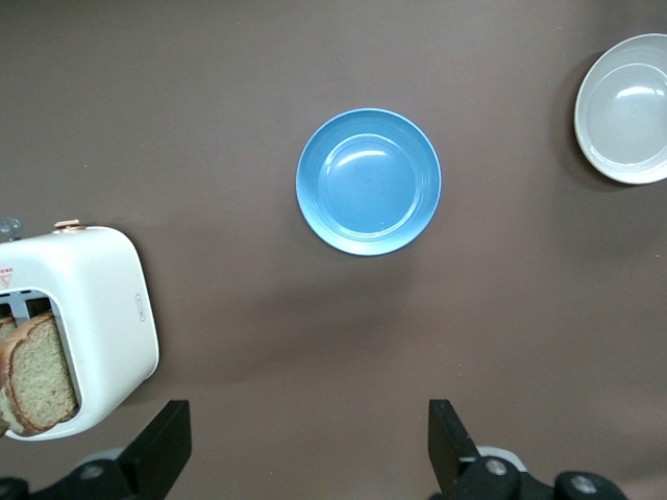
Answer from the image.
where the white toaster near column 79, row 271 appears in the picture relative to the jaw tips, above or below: above
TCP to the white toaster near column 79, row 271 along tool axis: 27.5 centimeters
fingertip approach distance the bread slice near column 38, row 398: 22.1 centimeters
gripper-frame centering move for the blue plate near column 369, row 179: right 5.5 centimeters, up 13.2 centimeters
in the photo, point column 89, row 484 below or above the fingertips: below
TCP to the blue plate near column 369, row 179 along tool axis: 42.0 centimeters
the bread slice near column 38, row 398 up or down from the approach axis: down
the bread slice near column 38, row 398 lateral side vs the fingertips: left
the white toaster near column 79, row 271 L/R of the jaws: left
